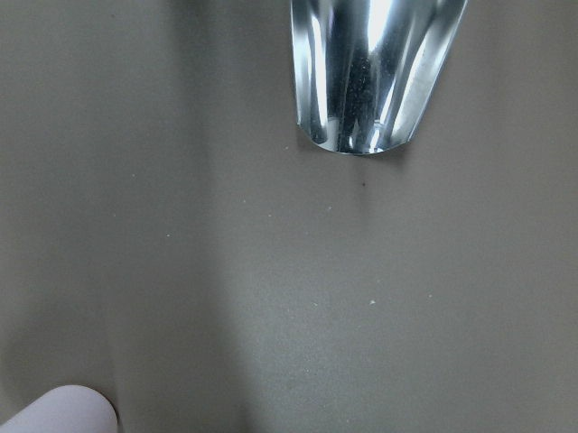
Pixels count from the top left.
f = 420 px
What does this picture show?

A shiny, curved metal piece reaches in from the top over a plain grey-brown surface, with part of a pale, rounded object in the bottom left corner.

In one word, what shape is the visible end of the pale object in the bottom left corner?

Rounded

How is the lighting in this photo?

The lighting is rather dim, with soft shadows on the surface and bright reflections on the metal.

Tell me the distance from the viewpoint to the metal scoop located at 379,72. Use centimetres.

24.3 centimeters

